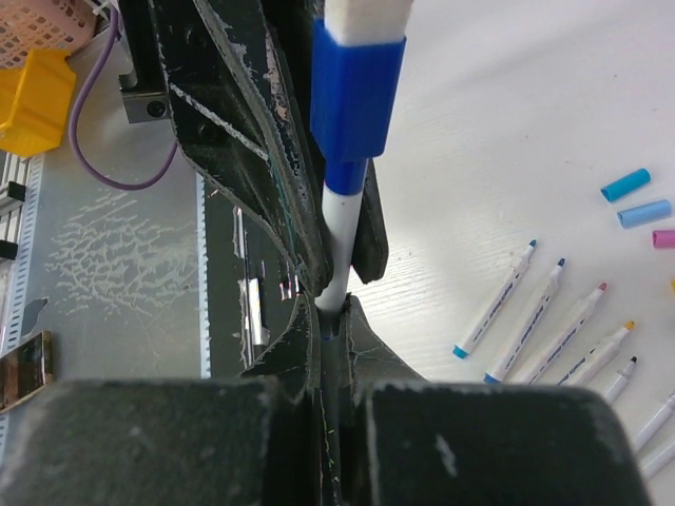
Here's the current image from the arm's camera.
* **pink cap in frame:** Yes
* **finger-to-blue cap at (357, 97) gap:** 90 mm
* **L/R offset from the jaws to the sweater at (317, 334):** No sweater visible
